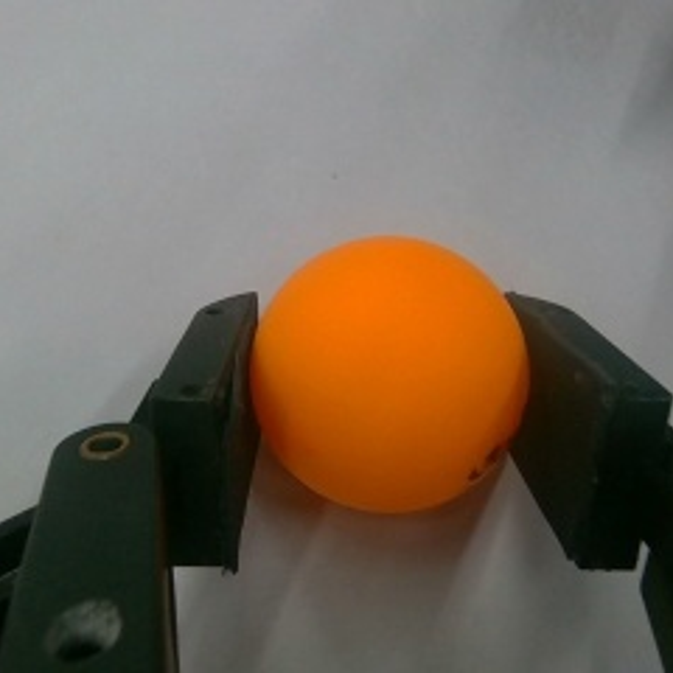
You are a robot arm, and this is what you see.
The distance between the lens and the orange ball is 3 inches.
